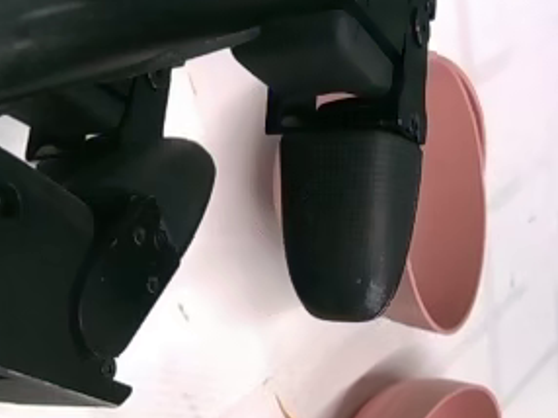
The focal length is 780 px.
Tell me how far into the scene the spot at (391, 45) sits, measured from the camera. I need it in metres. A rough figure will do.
The spot at (391, 45) sits about 0.13m away.

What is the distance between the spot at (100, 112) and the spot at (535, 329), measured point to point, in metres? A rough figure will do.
It comes to 0.54m.

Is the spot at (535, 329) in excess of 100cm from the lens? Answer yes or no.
No

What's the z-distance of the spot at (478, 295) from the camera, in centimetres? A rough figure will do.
The spot at (478, 295) sits about 53cm away.

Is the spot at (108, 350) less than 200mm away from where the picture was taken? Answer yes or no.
Yes

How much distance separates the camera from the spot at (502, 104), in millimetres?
493mm from the camera.

